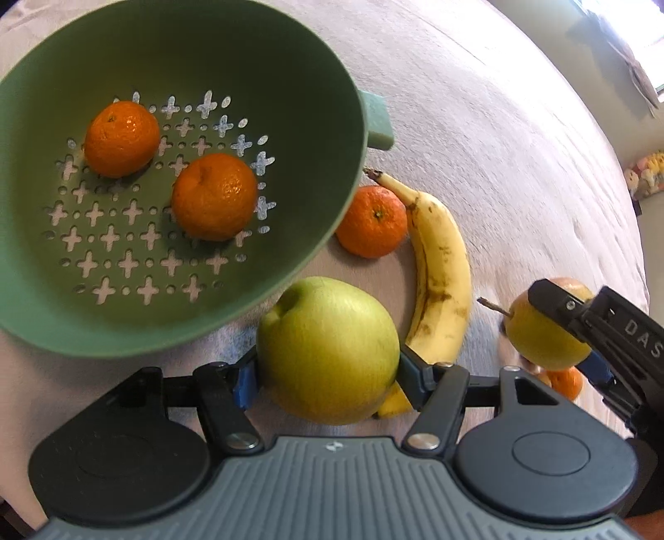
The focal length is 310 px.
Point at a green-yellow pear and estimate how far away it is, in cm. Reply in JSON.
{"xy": [328, 340], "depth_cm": 11.3}
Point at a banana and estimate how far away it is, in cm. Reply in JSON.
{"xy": [443, 298], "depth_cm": 18.6}
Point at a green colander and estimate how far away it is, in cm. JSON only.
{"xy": [100, 272], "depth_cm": 13.6}
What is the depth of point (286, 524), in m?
0.039
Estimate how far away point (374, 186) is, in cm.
18.9
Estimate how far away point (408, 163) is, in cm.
24.1
